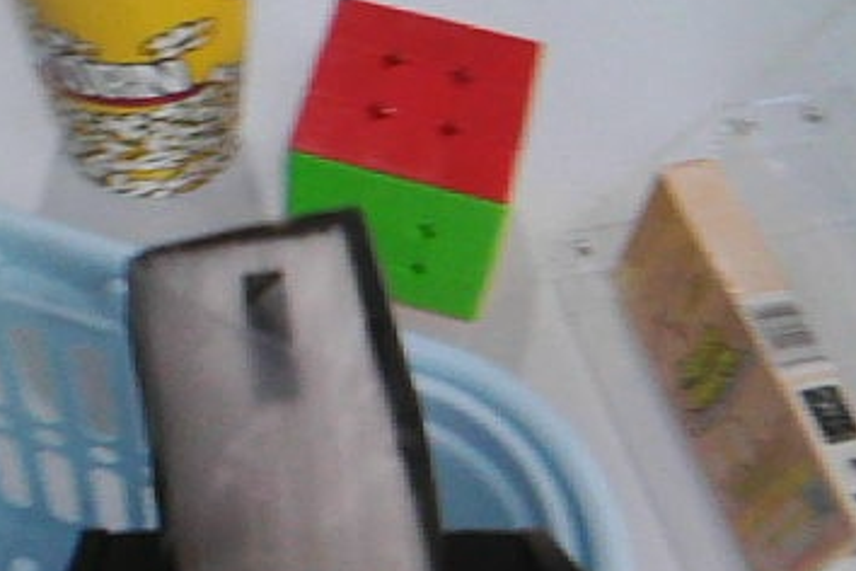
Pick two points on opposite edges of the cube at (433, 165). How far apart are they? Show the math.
Real size ~ 8.6 cm
Opposite edges: (292, 131), (513, 184)
Size in pixels = sqrt((513 - 292)**2 + (184 - 131)**2) = 227 px
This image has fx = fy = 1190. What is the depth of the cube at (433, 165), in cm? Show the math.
Depth = focal length * real size / size in pixels = 1190 * 8.6 / 227 = 45.1 cm
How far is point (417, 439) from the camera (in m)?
0.10
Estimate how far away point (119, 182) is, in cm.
53.8
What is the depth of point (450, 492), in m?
0.32
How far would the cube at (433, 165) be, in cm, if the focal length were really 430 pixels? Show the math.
Depth = focal length * real size / size in pixels = 430 * 8.6 / 227 = 16.3 cm
